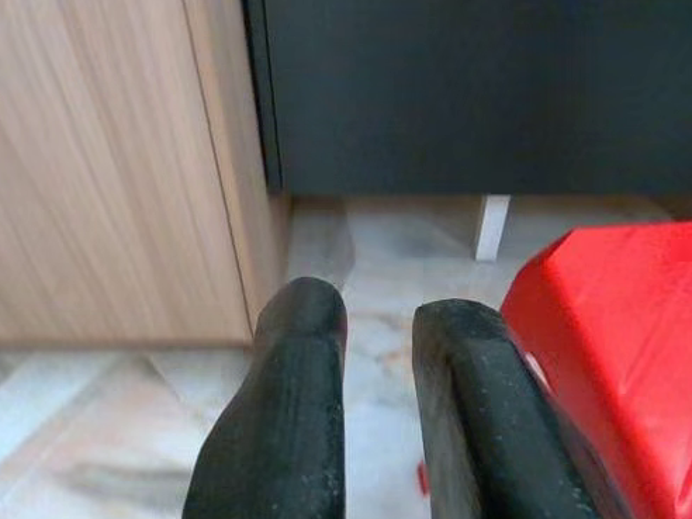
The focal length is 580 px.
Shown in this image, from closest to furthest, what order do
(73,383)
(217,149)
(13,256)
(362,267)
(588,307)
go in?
(588,307) → (217,149) → (13,256) → (73,383) → (362,267)

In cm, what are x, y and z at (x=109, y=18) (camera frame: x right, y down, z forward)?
(-20.3, -20.5, 49.3)

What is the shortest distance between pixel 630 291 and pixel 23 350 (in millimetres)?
881

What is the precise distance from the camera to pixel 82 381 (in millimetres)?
855

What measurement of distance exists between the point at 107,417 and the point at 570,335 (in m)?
0.684

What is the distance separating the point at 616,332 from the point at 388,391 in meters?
0.526

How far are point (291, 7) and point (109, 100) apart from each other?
234 mm

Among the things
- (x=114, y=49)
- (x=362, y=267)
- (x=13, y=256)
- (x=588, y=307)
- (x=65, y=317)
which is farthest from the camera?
(x=362, y=267)

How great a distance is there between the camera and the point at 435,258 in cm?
104.7

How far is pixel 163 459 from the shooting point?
0.764 metres

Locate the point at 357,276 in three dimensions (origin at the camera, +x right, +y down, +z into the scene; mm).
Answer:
(21, 31, 1015)

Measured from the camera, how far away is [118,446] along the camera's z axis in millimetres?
778

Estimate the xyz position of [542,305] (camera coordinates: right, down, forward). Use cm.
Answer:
(13.9, 3.3, 40.8)

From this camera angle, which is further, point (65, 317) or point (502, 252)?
point (502, 252)

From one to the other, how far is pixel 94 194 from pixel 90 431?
0.367 meters

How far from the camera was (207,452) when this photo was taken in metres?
0.068

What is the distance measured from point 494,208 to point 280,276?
36.8 centimetres

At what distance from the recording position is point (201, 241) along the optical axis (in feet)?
2.203

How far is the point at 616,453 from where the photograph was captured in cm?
31.0

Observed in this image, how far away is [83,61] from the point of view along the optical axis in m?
0.520

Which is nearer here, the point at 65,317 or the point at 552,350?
the point at 552,350

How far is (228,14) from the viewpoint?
59.9 centimetres

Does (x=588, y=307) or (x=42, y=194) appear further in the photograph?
(x=42, y=194)
